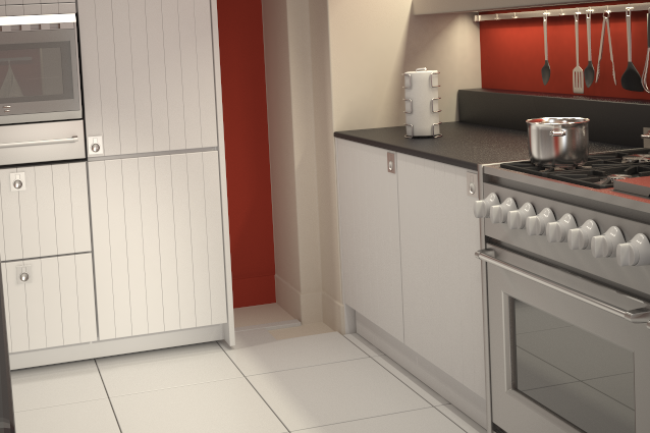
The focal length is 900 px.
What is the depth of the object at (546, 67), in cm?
392.9
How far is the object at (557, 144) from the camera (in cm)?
301.2
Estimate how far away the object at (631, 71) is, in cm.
352.2
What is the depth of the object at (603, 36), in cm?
365.2
